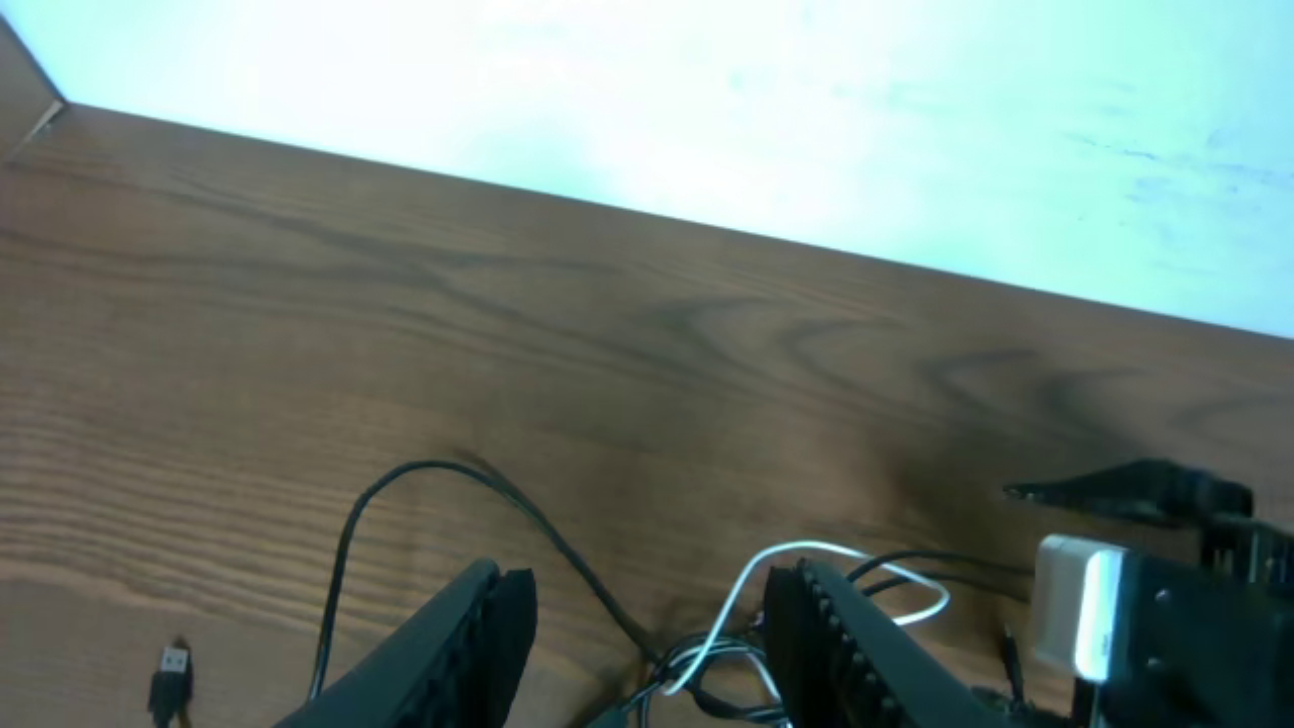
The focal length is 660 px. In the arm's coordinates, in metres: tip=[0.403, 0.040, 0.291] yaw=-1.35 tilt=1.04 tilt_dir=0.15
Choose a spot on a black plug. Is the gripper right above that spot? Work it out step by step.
Black plug: pixel (172, 678)
Where the gripper would land: below the image
Error right in the image ≈ -0.207 m
Error up in the image ≈ 0.021 m
Image right, in the arm's axes = (cos(yaw), sin(yaw)) = (cos(-1.35), sin(-1.35)) = (0.219, -0.976)
Image up, in the arm's axes = (-sin(yaw), cos(yaw)) = (0.976, 0.219)
Move = error right × image right + error up × image up = -0.207 × (0.219, -0.976) + 0.021 × (0.976, 0.219) = (-0.025, 0.207) m
Goal = tip + move = (0.403, 0.040) + (-0.025, 0.207) = (0.378, 0.247) m
Length of the move = √((-0.025)² + 0.207²) = 0.209 m
Lined up (within 0.02 m)? 0.209 ≥ 0.02, so no
